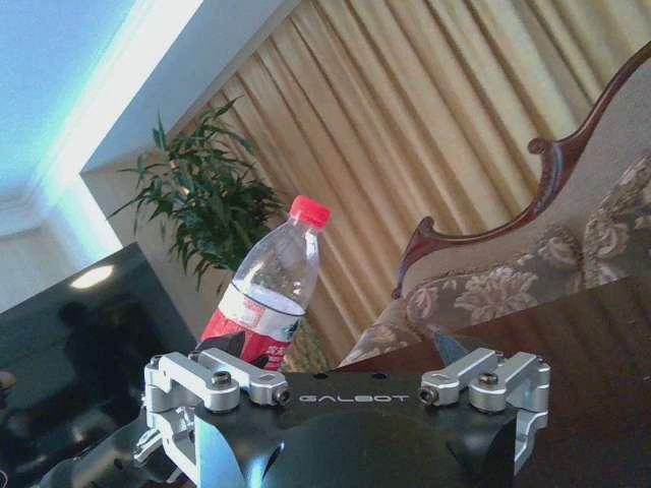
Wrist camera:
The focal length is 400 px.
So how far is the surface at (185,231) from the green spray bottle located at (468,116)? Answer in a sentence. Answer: I can't answer that: there isn't a green spray bottle in the photo.
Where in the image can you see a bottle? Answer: (267,290)
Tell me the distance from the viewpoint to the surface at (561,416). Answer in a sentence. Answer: Its depth is about 0.38 meters.
